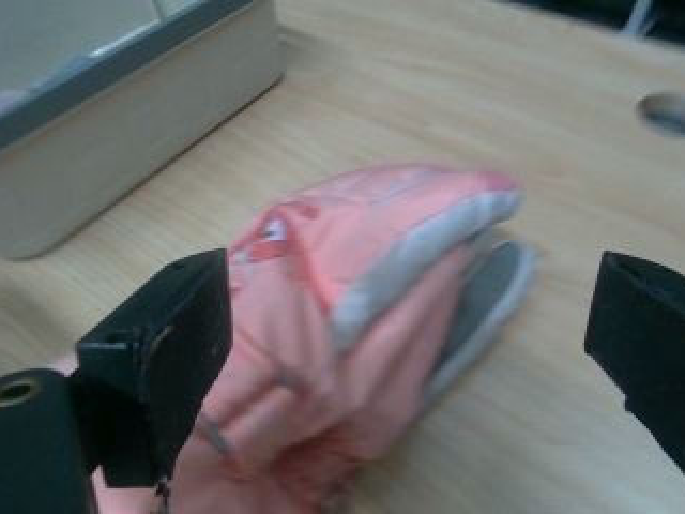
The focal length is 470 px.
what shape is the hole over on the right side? it's round.
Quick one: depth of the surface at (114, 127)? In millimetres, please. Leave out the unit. 280
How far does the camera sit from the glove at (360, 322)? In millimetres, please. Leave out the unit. 153
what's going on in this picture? a pink glove with grey trim is lying on a light wooden table between dark gripper jaws, with a pale bin in the upper left.
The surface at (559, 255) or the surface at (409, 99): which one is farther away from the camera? surface at (409, 99)
